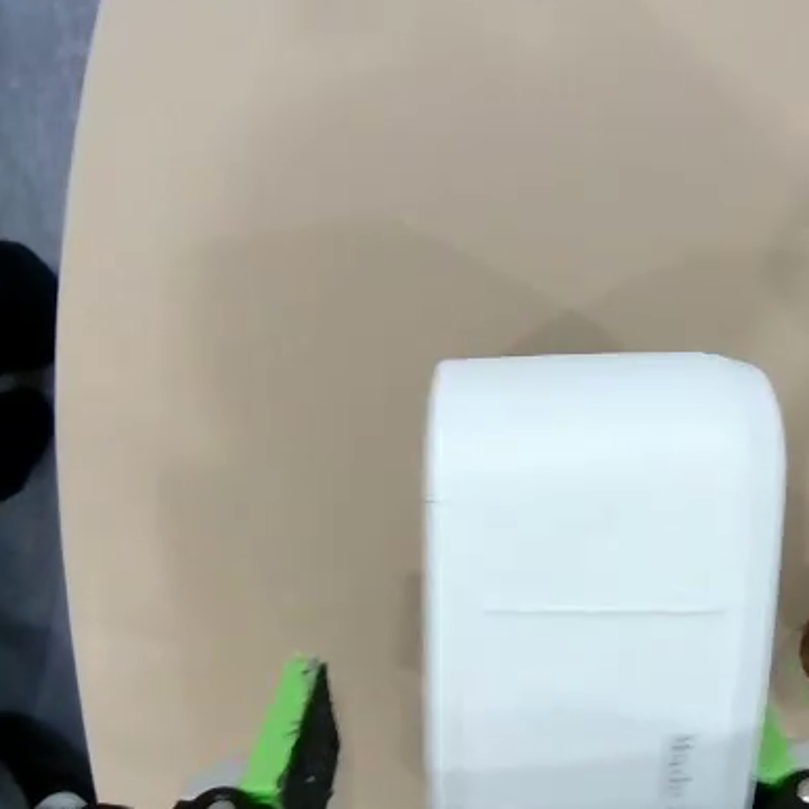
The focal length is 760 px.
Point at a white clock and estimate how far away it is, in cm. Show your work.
Position in the image: (602, 638)
Endpoints: (425, 654), (768, 678)
Size in pixels = sqrt((768 - 425)^2 + (678 - 654)^2) = 344 px
True size: about 4.7 cm
Distance from the camera = focal length * true size / size in pixels = 760 * 4.7 / 344 = 10.4 cm
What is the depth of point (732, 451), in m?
0.094
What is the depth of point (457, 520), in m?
0.096
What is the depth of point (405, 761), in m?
0.177
